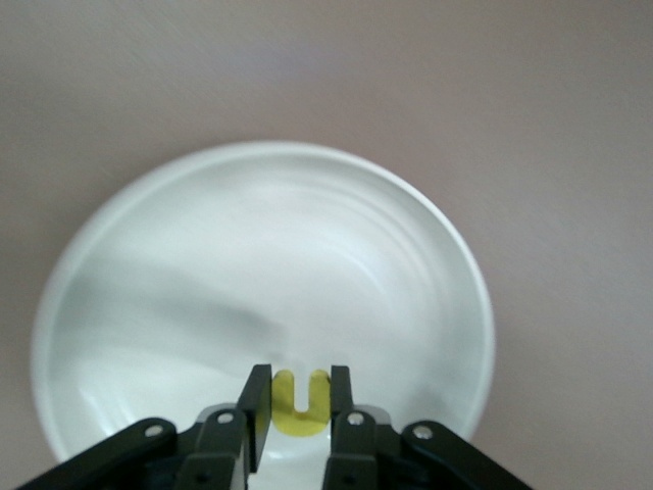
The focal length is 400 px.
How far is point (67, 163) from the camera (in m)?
0.168
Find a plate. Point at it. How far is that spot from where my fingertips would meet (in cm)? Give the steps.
Where the fingertips would meet: at (303, 390), depth ≈ 16.4 cm
Plate: at (284, 254), depth ≈ 18.6 cm
Ahead = object depth - fingertip depth = 18.6 - 16.4 = 2.2 cm
Right of the fingertips ≈ -1.0 cm
Down from the fingertips ≈ -5.6 cm
Total distance = √(ahead² + right² + down²) = √(2.2² + (-1.0)² + (-5.6)²) = 6.1 cm
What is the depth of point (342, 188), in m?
0.175
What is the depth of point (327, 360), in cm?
19.9
